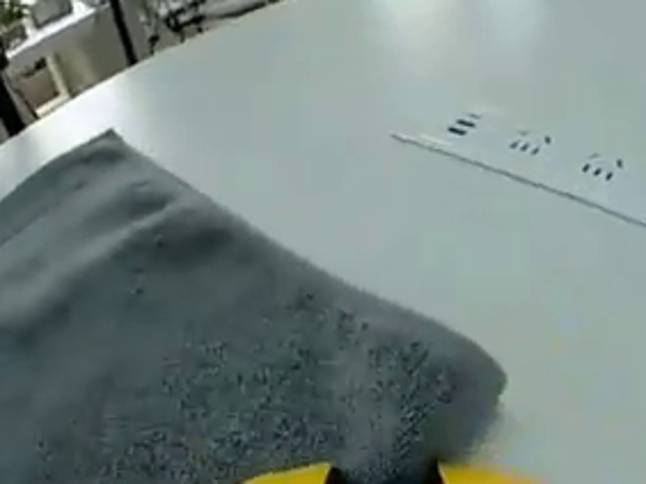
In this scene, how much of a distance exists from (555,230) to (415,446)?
0.121 m

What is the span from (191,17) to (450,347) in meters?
2.923

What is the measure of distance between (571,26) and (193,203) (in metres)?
0.380

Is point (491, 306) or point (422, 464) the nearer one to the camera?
point (422, 464)

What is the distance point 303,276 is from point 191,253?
0.187 ft

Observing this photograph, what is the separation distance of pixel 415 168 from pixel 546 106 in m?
0.104

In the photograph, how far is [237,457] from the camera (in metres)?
0.127

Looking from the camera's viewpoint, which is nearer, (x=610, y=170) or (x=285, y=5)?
(x=610, y=170)

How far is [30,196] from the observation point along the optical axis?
1.012 ft

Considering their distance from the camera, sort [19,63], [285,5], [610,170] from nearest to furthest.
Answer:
[610,170], [285,5], [19,63]

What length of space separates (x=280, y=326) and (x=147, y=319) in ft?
0.200

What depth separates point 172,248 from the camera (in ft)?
0.691

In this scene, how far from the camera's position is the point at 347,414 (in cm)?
12.5

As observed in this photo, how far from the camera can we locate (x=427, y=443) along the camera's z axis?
0.112m

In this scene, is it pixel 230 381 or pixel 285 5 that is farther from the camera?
pixel 285 5

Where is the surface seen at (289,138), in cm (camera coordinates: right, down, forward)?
(-2.1, -6.5, 30.3)

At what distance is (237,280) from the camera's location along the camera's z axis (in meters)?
0.187

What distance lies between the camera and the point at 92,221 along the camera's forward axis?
256 millimetres

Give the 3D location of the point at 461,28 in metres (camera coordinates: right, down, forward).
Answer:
(0.127, -0.203, 0.414)

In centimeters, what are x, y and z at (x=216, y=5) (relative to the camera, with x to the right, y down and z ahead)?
(-69.2, -146.9, 273.8)

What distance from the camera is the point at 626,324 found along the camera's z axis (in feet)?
0.475

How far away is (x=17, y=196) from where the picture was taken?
0.314 metres

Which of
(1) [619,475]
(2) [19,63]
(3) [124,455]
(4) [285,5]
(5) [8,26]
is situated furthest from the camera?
(5) [8,26]
